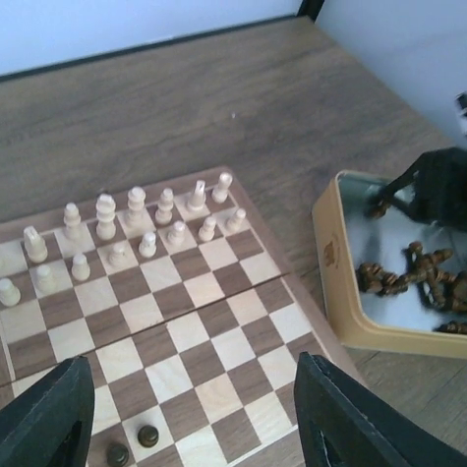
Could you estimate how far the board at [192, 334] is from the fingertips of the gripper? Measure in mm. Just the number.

241

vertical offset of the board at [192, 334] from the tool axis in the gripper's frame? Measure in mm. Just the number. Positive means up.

-142

